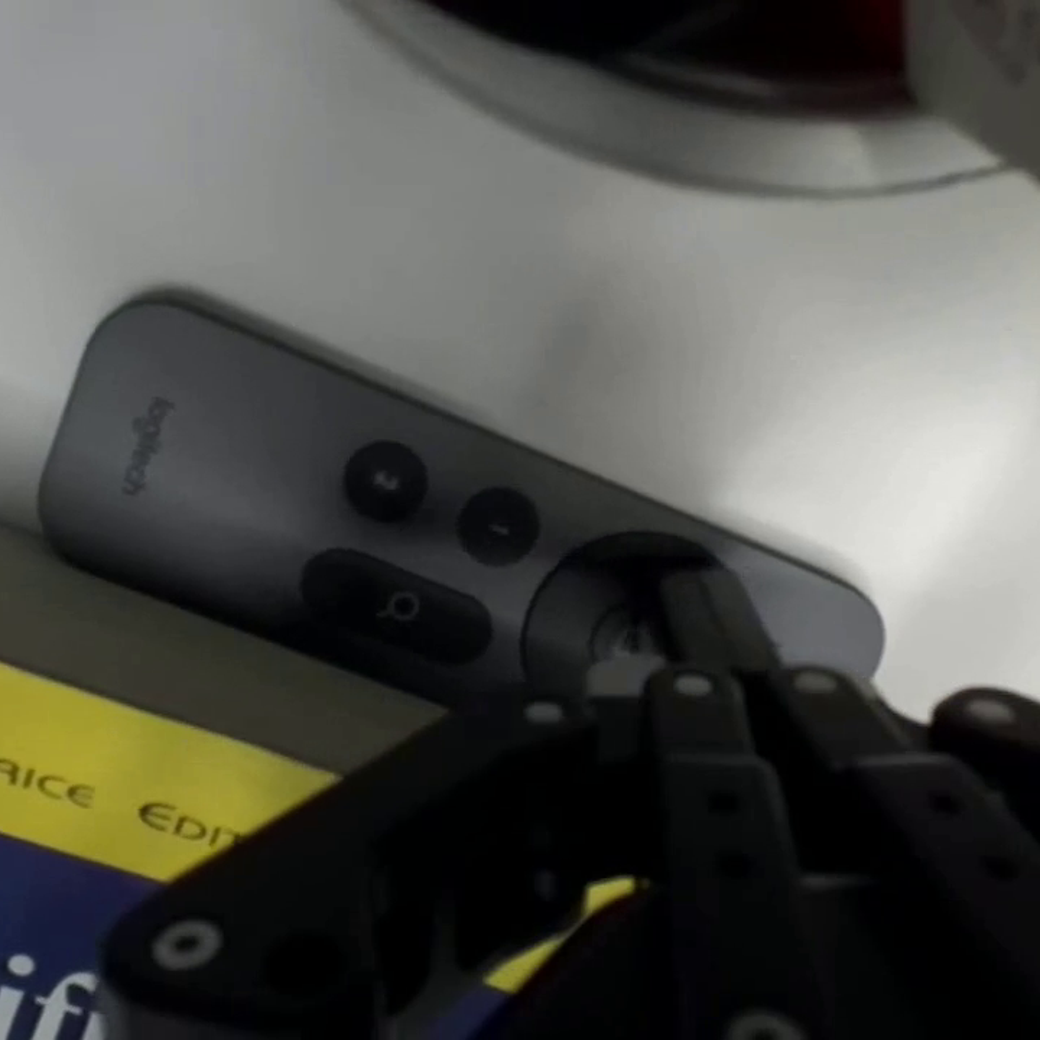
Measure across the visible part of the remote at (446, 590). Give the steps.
Real size ≈ 4.6 cm
Endpoints: (405, 688), (511, 439)
Size in the image = √((511 - 405)² + (688 - 439)²) = 271 px
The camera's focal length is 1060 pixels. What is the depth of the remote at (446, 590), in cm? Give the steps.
Distance from the camera = focal length × real size / size in the image = 1060 × 4.6 / 271 = 18.0 cm
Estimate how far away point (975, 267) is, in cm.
17.2
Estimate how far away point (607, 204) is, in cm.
16.6
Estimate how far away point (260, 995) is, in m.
0.09
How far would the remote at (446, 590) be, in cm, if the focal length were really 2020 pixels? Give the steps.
Distance from the camera = focal length × real size / size in the image = 2020 × 4.6 / 271 = 34.3 cm
